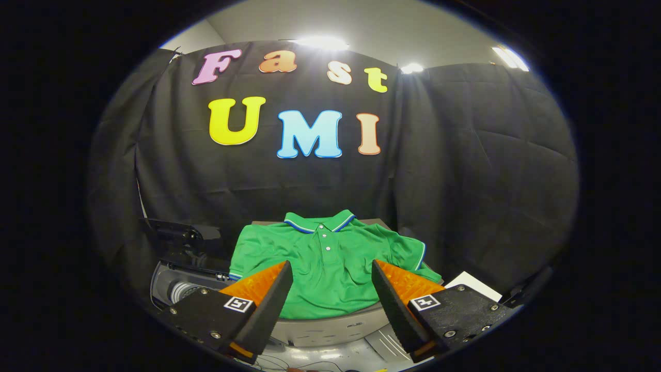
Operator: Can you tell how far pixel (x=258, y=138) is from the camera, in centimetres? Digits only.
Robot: 81.3
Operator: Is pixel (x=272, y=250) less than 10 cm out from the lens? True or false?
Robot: false
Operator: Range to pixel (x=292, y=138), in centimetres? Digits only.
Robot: 87.3
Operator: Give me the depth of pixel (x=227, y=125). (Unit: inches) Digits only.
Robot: 28.0
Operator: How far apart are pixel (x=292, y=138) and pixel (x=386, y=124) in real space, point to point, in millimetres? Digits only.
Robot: 626
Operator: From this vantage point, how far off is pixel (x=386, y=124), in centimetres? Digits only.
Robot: 101.1
